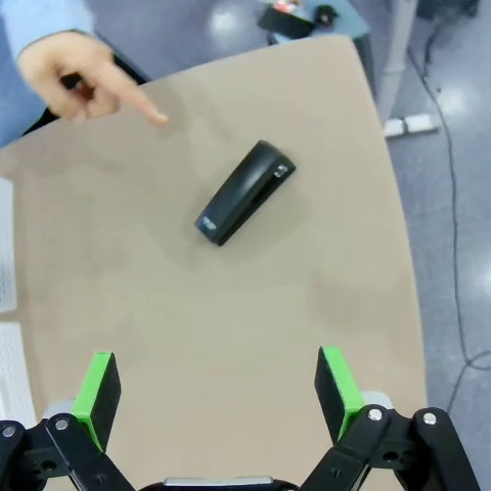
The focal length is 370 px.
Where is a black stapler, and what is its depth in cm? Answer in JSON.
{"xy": [265, 168], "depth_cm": 33.9}
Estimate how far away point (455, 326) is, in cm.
106.2
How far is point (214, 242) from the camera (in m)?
0.39
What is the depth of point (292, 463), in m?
0.36
